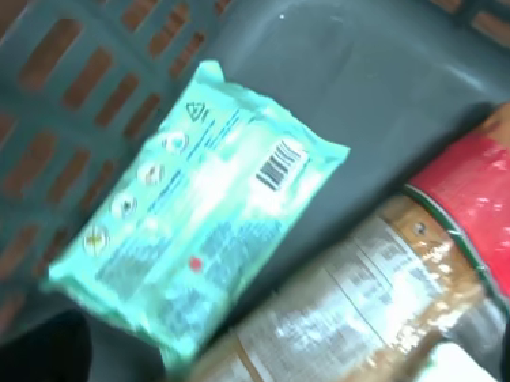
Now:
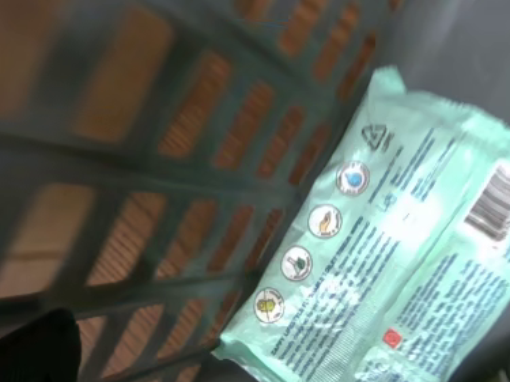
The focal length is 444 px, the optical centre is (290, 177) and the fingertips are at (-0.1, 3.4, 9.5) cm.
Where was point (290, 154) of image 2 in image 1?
[125, 111]
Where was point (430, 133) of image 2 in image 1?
[236, 113]
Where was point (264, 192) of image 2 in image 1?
[100, 138]
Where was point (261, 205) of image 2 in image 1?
[98, 152]
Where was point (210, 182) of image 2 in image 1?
[52, 117]
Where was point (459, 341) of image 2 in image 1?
[244, 266]
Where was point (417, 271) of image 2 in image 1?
[218, 213]
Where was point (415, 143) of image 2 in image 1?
[225, 118]
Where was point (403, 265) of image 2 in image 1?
[207, 208]
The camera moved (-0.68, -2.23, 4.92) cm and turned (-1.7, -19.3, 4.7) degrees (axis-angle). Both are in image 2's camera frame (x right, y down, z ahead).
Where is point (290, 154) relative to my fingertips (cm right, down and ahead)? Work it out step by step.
In image 1: (125, 111)
Lens distortion: small
With the camera's turn undone = (125, 111) rotated by (1.7, 19.3, -4.7) degrees = (276, 109)
Shift in y = 109 - 154 = -45 px
Pixels from centre = 109 - 177 = -68 px
Depth = (focal length * move down - pixels from centre * move ahead) / shift = (444 * (-2.23) - (-68) * 4.92) / (-45) = (-990.12 - (-334.56)) / (-45) = -655.56 / (-45) = 14.6 cm
Right of the camera = (x - centre x) * depth / focal length = (290 - 290) * 14.6 / 444 = 0.0 cm
Down from the camera = (y - centre y) * depth / focal length = (154 - 177) * 14.6 / 444 = -0.8 cm
From the fingertips = (right, down, depth) - fingertips = (0.0, -0.8, 14.6) - (-0.1, 3.4, 9.5) = (0.1, -4.2, 5.1) cm
If I closed now, would that point be between the fingertips? no
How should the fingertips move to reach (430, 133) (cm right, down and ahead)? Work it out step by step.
In image 1: (236, 113)
Lens distortion: small
With the camera's turn undone = (236, 113) rotated by (1.7, 19.3, -4.7) degrees = (381, 97)
Shift in x = 381 - 430 = -49 px
Pixels from centre = 381 - 290 = 91 px
Depth = (focal length * move right - pixels from centre * move ahead) / shift = (444 * (-0.68) - 91 * 4.92) / (-49) = (-301.92 - 447.72) / (-49) = -749.64 / (-49) = 15.3 cm
Right of the camera = (x - centre x) * depth / focal length = (430 - 290) * 15.3 / 444 = 4.8 cm
Down from the camera = (y - centre y) * depth / focal length = (133 - 177) * 15.3 / 444 = -1.5 cm
From the fingertips = (right, down, depth) - fingertips = (4.8, -1.5, 15.3) - (-0.1, 3.4, 9.5) = (4.9, -4.9, 5.8) cm
If I closed now, would that point be between the fingertips? no
